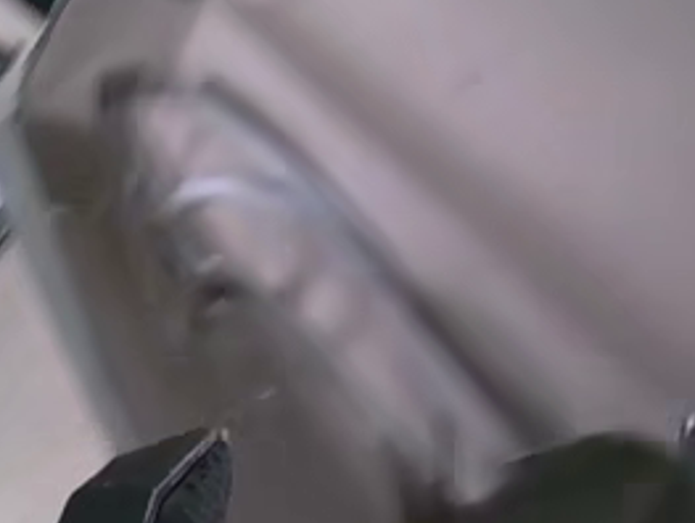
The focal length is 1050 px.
Judging by eye, point [109, 474] is 0.08 meters from the camera.
In this image, the depth of point [661, 460] is roughly 0.11 meters.
In camera coordinates, point [265, 83] has a depth of 0.20 meters.
